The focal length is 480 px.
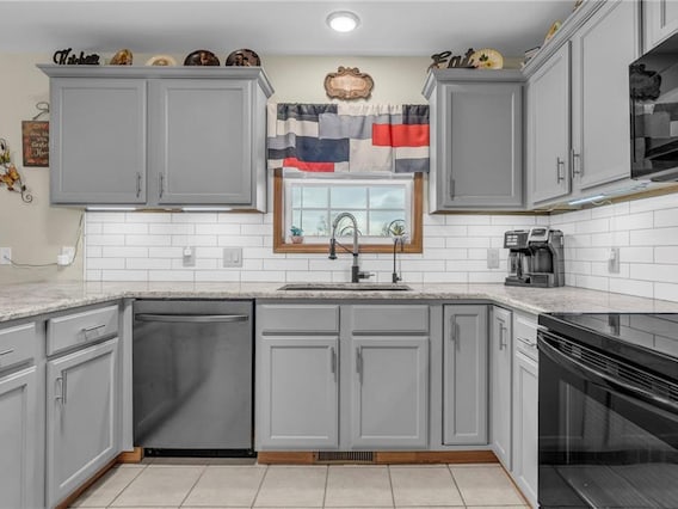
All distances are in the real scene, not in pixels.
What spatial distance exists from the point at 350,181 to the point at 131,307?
1570mm

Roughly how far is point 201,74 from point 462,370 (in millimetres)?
2195

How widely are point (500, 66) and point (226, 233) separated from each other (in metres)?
1.97

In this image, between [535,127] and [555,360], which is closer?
[555,360]

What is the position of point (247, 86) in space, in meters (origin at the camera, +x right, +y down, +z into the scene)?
(-0.53, -0.97, 2.80)

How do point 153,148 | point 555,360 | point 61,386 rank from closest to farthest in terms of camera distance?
point 555,360
point 61,386
point 153,148

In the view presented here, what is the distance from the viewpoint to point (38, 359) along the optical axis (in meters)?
1.80

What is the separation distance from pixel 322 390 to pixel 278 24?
6.80 feet

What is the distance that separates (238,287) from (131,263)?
896 mm

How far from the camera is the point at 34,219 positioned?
3.11 metres

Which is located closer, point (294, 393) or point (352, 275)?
point (294, 393)

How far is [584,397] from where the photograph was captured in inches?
51.5

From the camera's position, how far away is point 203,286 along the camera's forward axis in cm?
275

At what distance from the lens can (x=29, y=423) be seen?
1726mm

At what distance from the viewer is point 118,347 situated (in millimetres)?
2428

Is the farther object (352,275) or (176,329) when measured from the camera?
(352,275)

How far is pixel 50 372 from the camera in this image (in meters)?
1.86

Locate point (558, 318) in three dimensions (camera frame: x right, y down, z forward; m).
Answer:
(0.69, 0.20, 1.52)

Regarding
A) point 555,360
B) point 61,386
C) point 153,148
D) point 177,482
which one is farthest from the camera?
point 153,148

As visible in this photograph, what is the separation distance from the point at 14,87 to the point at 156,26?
110cm

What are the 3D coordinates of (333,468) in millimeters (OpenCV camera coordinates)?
(-28, 1104, 2490)

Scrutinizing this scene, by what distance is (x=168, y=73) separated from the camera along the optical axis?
2.79 m

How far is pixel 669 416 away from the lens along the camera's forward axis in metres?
0.97
